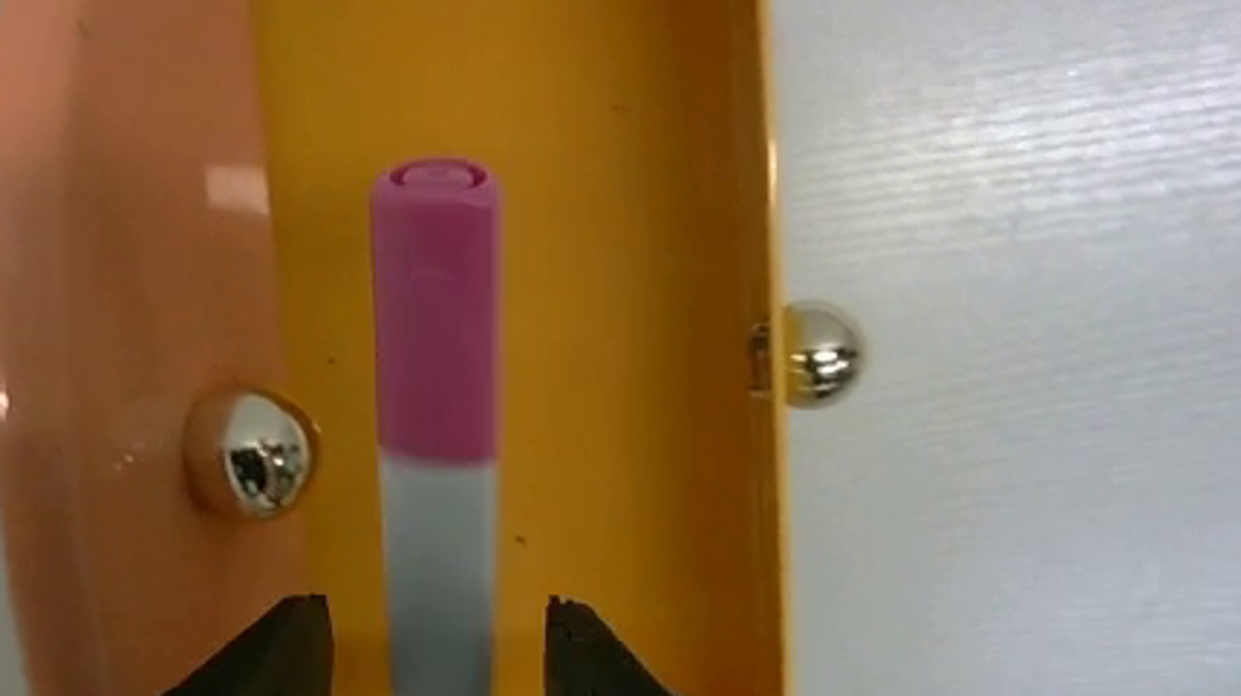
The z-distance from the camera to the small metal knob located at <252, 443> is 0.176 metres.
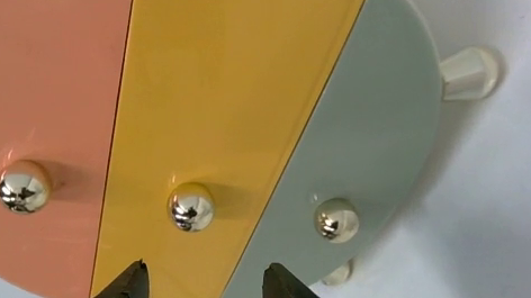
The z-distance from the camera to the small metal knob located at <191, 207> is 0.199 metres.
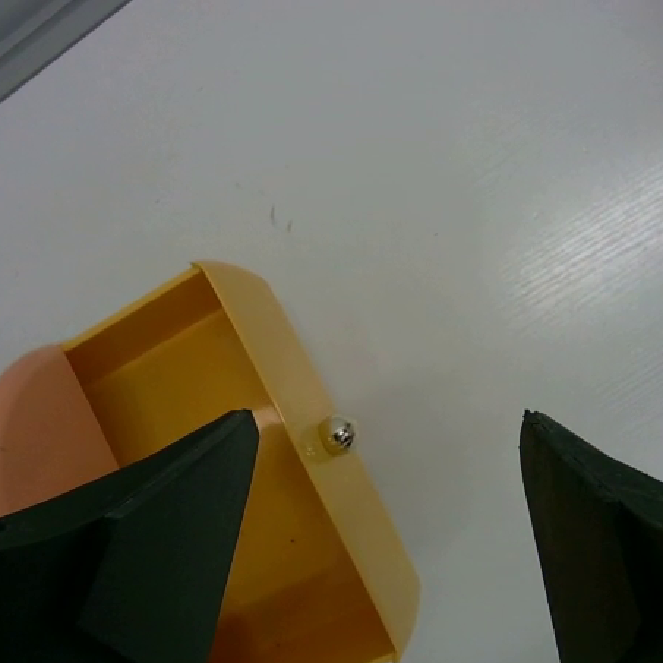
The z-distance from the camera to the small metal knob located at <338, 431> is 0.307 metres.
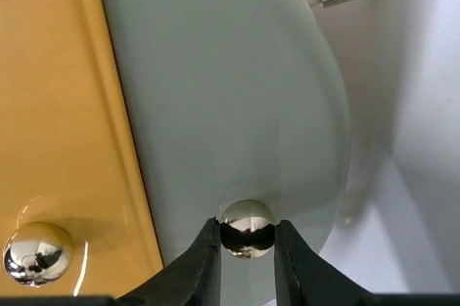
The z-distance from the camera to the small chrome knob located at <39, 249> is 0.131 metres.
